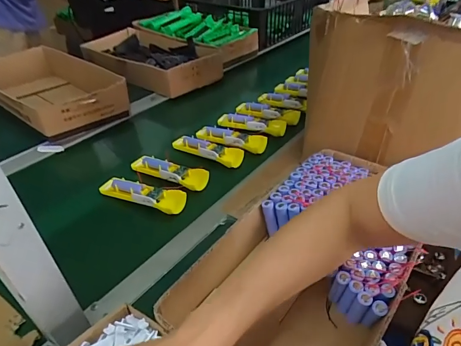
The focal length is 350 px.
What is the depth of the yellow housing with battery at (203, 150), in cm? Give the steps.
Edge pixels: (172, 142), (242, 160)
Actual size ~ 15.4 cm
Size in the image = sqrt((242 - 172)**2 + (160 - 142)**2) = 72 px
Depth = focal length * actual size / size in the image = 350 * 15.4 / 72 = 74.9 cm
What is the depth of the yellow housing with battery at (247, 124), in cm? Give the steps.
Edge pixels: (217, 119), (286, 130)
Actual size ~ 16.3 cm
Size in the image = sqrt((286 - 217)**2 + (130 - 119)**2) = 70 px
Depth = focal length * actual size / size in the image = 350 * 16.3 / 70 = 81.5 cm
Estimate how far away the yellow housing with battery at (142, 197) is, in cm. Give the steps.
Edge pixels: (99, 187), (185, 204)
Actual size ~ 15.8 cm
Size in the image = sqrt((185 - 99)**2 + (204 - 187)**2) = 88 px
Depth = focal length * actual size / size in the image = 350 * 15.8 / 88 = 62.8 cm
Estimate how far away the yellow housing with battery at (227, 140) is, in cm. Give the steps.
Edge pixels: (196, 133), (266, 146)
Actual size ~ 15.8 cm
Size in the image = sqrt((266 - 196)**2 + (146 - 133)**2) = 71 px
Depth = focal length * actual size / size in the image = 350 * 15.8 / 71 = 77.9 cm
